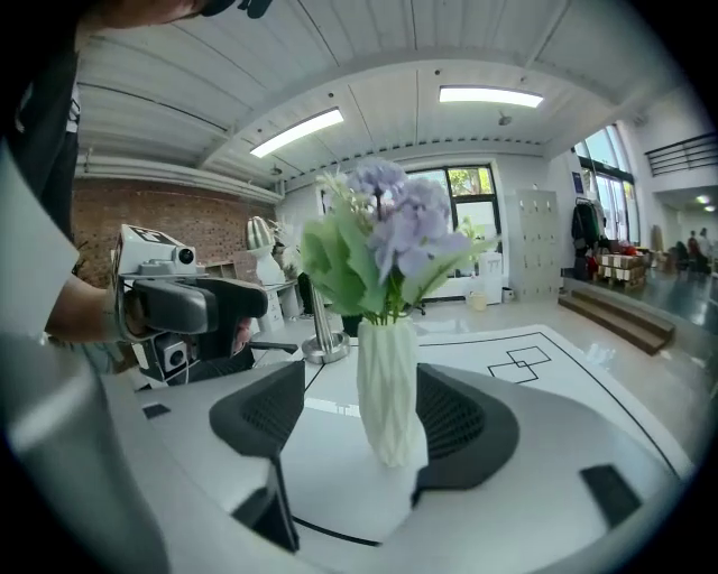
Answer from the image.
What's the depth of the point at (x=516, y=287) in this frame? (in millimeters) Approximately 2283mm
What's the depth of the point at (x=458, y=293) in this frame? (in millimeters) Approximately 2797mm
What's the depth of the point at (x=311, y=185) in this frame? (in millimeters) Approximately 3177mm
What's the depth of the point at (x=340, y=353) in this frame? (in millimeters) Approximately 439mm
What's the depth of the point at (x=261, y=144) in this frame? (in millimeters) Approximately 1434mm
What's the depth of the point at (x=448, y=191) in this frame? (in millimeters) Approximately 2769mm
